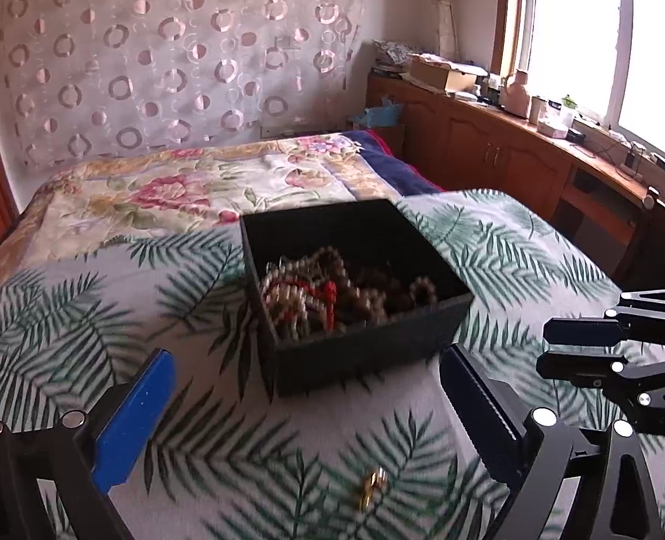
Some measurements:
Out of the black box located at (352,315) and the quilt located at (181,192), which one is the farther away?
the quilt
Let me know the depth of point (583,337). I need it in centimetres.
approximately 15.8 centimetres
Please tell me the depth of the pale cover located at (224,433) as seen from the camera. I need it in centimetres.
approximately 16.7 centimetres
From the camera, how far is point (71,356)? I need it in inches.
approximately 7.2 inches
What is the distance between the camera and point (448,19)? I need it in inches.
approximately 59.6 inches
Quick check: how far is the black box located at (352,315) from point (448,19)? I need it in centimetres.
approximately 217.1 centimetres
